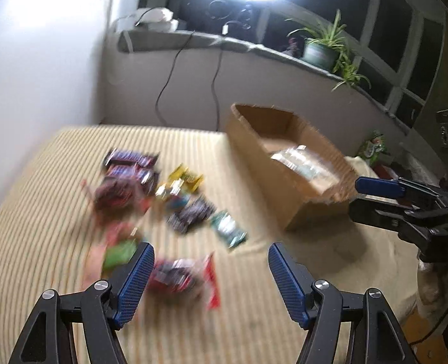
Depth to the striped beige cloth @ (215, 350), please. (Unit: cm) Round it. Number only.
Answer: 12
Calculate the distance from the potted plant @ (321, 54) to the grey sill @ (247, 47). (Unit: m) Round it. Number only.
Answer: 0.32
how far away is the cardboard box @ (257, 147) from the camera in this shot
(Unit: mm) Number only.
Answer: 278
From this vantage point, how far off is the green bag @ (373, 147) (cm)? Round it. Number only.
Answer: 77
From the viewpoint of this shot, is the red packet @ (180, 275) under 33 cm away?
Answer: yes
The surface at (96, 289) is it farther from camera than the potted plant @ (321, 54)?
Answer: no
